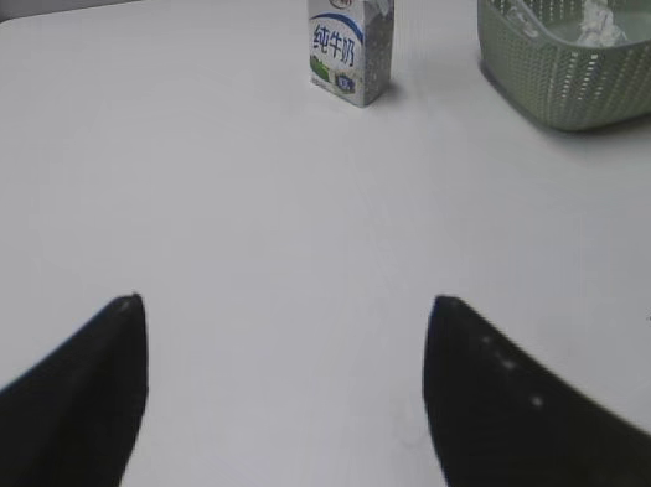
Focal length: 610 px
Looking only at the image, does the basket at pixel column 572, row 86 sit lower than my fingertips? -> no
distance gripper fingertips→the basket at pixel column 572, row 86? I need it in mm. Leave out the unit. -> 368
